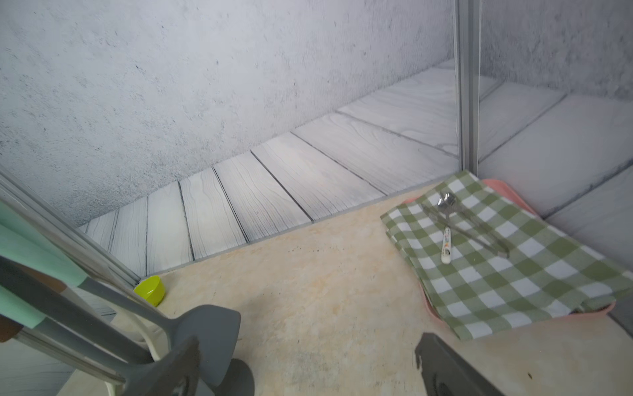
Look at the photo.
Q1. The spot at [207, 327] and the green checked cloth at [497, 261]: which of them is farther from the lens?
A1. The green checked cloth

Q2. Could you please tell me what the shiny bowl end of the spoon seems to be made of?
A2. Shiny metal

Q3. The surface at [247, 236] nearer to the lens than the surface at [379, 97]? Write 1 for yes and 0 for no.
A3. 0

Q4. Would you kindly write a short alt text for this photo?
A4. A spoon rests on a checked cloth across from a cluster of kitchen utensils.

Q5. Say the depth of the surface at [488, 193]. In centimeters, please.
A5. 43.6 cm

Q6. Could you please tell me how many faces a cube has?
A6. Six faces

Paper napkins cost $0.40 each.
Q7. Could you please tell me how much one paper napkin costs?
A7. One paper napkin costs $0.40.

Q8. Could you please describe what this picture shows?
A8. It shows a beige work surface with a spoon on a green and white checked cloth at the right, and grey kitchen utensils and a small yellow object at the left.

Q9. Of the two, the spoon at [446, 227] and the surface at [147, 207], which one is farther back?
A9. The surface at [147, 207]

